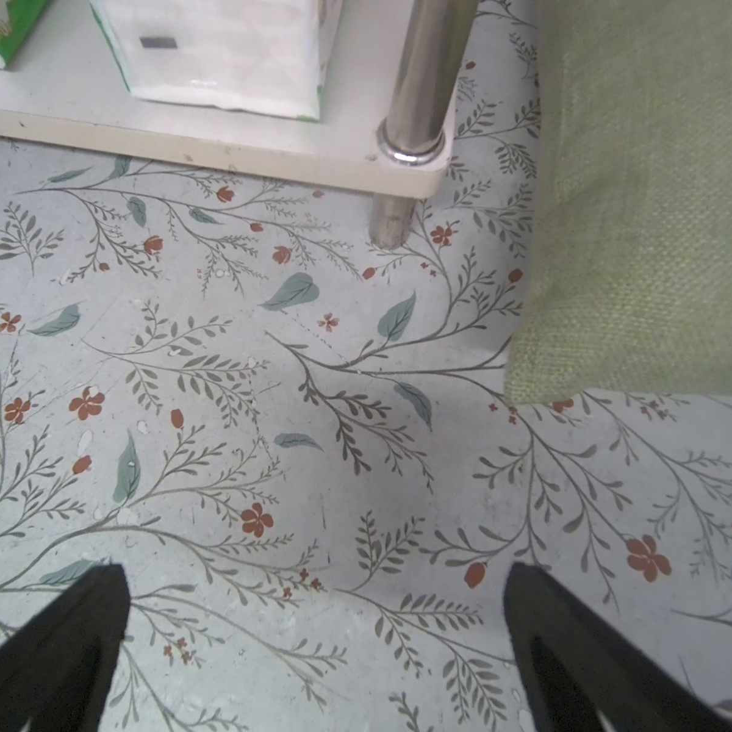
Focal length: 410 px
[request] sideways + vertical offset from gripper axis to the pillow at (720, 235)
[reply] right 12.7 cm; up 6.3 cm
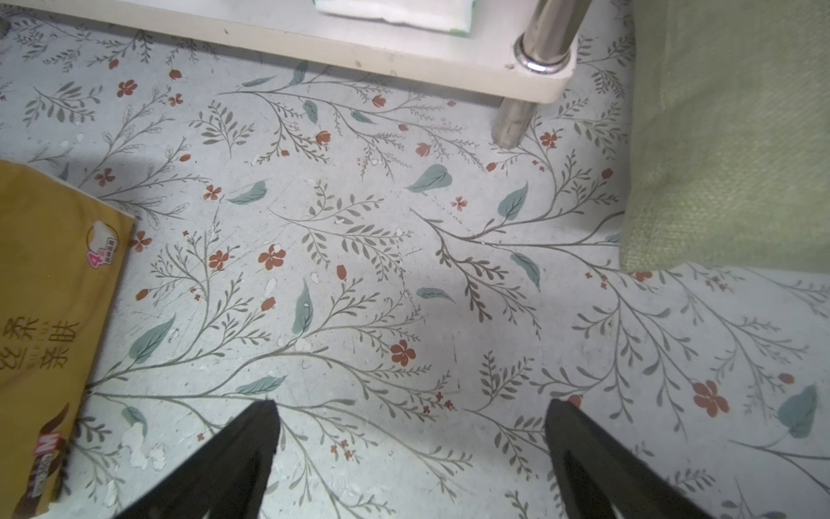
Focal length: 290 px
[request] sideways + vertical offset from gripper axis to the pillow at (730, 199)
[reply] right 12.4 cm; up 5.5 cm
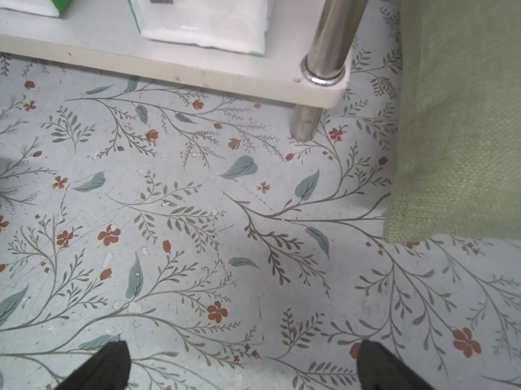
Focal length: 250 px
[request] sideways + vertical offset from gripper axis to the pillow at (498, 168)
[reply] right 12.3 cm; up 5.4 cm
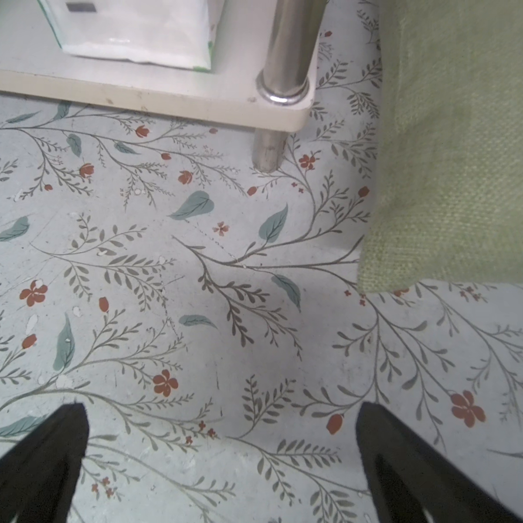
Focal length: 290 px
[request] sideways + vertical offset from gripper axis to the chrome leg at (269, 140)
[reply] right 3.2 cm; up 6.4 cm
